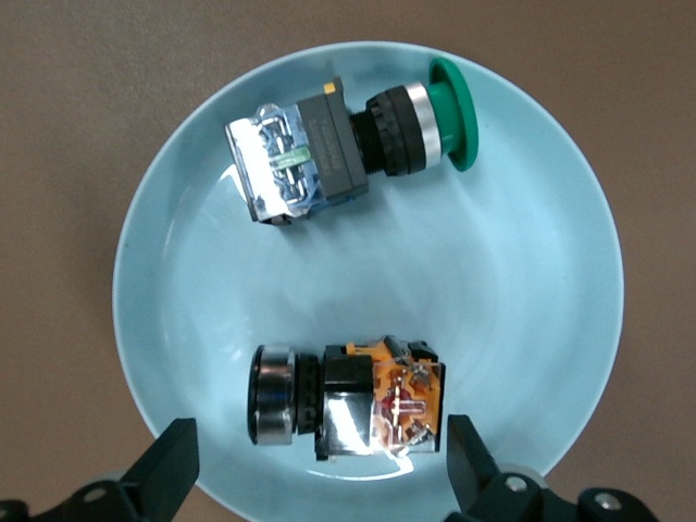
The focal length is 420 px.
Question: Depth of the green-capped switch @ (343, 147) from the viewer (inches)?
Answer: 5.3 inches

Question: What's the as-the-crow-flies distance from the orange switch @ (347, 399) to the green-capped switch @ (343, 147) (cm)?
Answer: 8.4 centimetres

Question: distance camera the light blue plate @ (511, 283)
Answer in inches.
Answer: 6.6 inches

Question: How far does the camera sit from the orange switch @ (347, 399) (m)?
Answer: 0.143 metres

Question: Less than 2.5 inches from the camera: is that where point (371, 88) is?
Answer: No

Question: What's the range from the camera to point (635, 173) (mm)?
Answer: 170 millimetres

